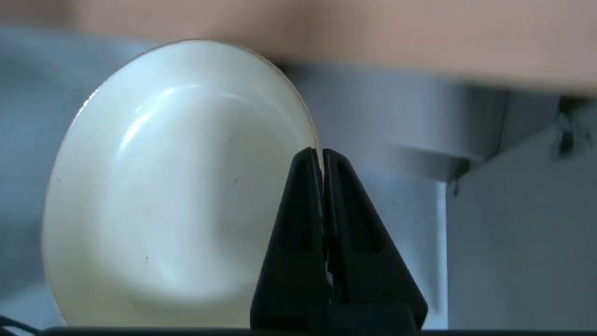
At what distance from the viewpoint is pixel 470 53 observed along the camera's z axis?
0.187 metres

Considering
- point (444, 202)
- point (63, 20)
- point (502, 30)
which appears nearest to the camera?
point (502, 30)

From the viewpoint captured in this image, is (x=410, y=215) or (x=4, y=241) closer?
(x=4, y=241)

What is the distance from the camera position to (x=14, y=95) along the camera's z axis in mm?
536

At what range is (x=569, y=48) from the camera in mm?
175

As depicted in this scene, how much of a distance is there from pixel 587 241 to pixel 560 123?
11.2 centimetres

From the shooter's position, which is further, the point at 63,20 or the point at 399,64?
the point at 63,20

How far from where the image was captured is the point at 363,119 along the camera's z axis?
0.574 m

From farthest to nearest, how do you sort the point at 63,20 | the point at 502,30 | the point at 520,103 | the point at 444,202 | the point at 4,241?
the point at 444,202, the point at 4,241, the point at 520,103, the point at 63,20, the point at 502,30

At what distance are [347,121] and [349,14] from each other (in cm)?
37.4

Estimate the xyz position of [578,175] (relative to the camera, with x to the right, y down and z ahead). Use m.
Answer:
(0.225, 0.007, 0.241)

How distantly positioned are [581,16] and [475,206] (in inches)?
15.85

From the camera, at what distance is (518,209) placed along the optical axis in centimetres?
34.8

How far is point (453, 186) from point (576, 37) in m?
0.568

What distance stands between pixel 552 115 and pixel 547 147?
36 mm

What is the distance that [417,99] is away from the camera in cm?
55.1

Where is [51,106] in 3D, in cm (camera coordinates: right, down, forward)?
(-48.8, -11.8, 59.4)

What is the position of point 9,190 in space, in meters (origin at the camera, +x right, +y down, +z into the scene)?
(-0.542, 0.046, 0.564)

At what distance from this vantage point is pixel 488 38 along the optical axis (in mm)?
186

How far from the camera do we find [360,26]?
0.208 metres

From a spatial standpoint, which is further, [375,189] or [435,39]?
[375,189]

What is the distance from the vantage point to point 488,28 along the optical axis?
18.8cm

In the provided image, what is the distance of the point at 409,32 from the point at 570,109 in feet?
0.605
